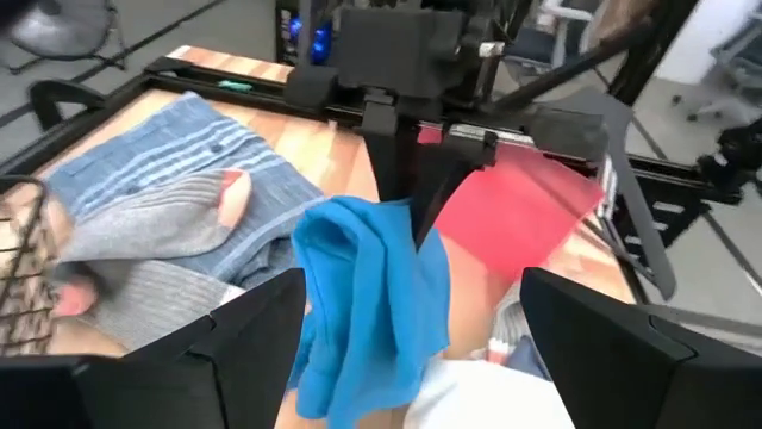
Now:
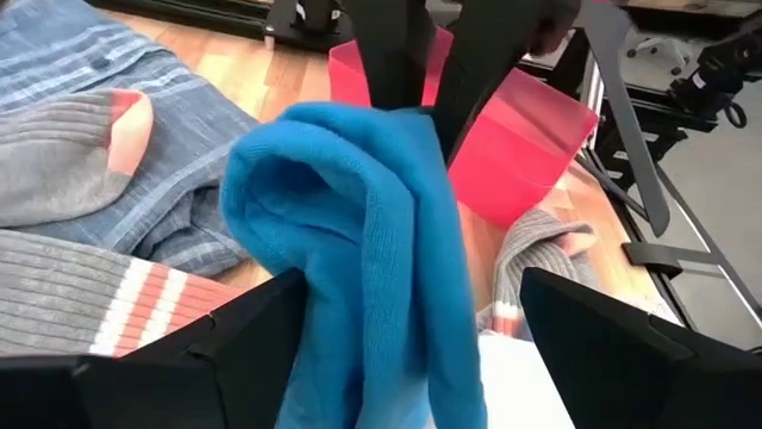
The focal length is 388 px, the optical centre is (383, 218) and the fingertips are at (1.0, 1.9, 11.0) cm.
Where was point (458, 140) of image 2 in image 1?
[427, 219]
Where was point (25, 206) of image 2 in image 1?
[167, 246]
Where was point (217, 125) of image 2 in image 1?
[291, 193]
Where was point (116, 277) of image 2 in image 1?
[218, 296]
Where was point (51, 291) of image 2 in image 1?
[180, 303]
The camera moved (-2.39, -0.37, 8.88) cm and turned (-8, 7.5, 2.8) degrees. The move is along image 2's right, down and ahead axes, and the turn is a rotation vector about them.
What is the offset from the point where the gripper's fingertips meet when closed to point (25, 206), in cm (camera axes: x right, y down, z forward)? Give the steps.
Match in image 1: (167, 246)
Lens distortion: small
Corrected for the turn = (167, 246) rotated by (8, -7.5, -2.8) degrees = (96, 205)
Parallax in x = 96 - 25 = 71 px
Pixels from centre = 96 - 383 = -287 px
Depth = (focal length × move right - pixels from centre × move ahead) / parallax = (388 × (-2.39) - (-287) × 8.88) / 71 = (-927.32 - (-2548.56)) / 71 = 1621.24 / 71 = 22.8 cm
Right of the camera ≈ -21.3 cm
Down from the camera ≈ -0.7 cm
Offset = (right, down, depth) - fingertips = (-21.3, -0.7, 22.8) - (1.0, 1.9, 11.0) = (-22.3, -2.6, 11.8) cm
Between the fingers? no
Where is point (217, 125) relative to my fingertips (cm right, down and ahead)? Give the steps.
Match in image 1: (291, 193)
Lens distortion: small
Corrected for the turn = (291, 193) rotated by (8, -7.5, -2.8) degrees = (230, 142)
Parallax in y = 142 - 125 = 17 px
Pixels from centre = 142 - 218 = -76 px
Depth = (focal length × move down - pixels from centre × move ahead) / parallax = (388 × (-0.37) - (-76) × 8.88) / 17 = (-143.56 - (-674.88)) / 17 = 531.32 / 17 = 31.3 cm
Right of the camera ≈ -13.5 cm
Down from the camera ≈ -7.5 cm
Offset = (right, down, depth) - fingertips = (-13.5, -7.5, 31.3) - (1.0, 1.9, 11.0) = (-14.5, -9.4, 20.3) cm
Between the fingers? no
